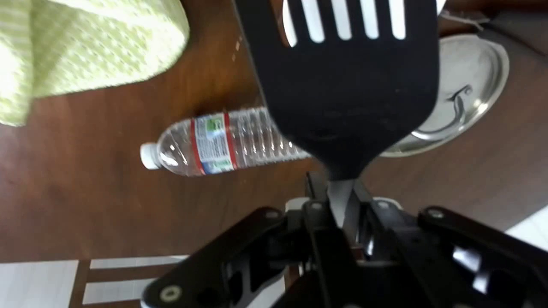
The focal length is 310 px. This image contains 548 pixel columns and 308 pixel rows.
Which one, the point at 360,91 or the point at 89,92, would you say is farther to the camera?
the point at 89,92

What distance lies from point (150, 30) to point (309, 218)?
0.212 metres

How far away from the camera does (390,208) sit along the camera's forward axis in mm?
126

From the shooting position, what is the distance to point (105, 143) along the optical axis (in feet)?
1.193

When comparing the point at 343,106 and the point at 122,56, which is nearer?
the point at 343,106

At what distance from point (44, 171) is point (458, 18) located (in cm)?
48.7

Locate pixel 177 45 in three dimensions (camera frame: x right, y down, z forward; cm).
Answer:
(-8.3, -9.3, 26.5)

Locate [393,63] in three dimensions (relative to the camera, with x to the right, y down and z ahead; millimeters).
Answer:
(44, -35, 119)

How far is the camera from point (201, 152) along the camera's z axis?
317 millimetres

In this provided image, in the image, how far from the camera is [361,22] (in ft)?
0.374

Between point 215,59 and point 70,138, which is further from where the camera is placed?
point 70,138

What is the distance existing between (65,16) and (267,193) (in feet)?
1.109

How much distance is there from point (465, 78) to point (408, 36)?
0.992ft

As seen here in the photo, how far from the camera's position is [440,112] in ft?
1.277

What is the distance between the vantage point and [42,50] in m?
0.264

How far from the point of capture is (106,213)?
1.548 ft

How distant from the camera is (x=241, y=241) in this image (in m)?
0.103

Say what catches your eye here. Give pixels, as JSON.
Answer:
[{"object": "clear plastic bottle", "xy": [254, 137]}]
